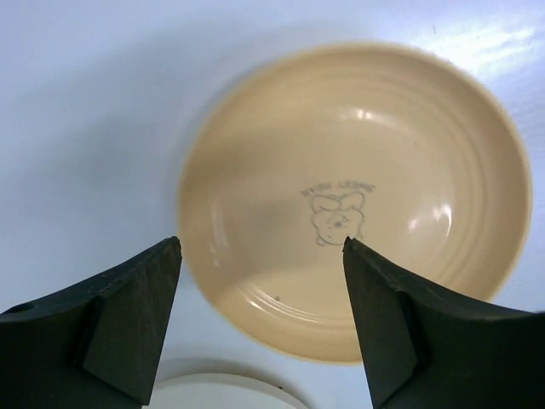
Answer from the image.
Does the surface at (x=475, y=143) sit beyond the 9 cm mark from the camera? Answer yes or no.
yes

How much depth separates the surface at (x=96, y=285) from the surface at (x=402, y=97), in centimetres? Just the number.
9.5

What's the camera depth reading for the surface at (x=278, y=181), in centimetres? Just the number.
20.9

